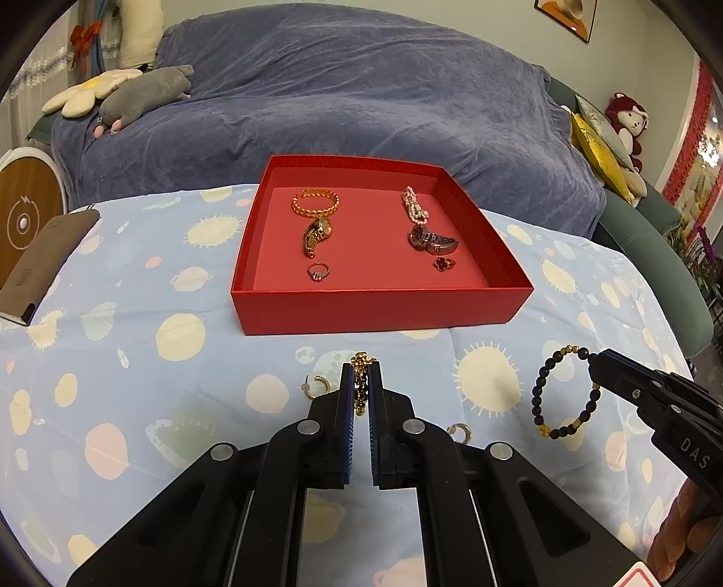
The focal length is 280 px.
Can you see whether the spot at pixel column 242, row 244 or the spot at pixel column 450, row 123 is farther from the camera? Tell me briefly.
The spot at pixel column 450, row 123.
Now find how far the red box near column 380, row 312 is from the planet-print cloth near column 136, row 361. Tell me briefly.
Around 7.8 in, point to point.
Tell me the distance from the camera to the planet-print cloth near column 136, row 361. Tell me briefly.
Approximately 6.4 in.
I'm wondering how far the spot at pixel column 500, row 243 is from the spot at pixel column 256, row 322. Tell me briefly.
Estimated: 9.2 in.
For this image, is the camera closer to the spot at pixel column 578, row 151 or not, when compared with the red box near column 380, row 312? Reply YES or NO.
NO
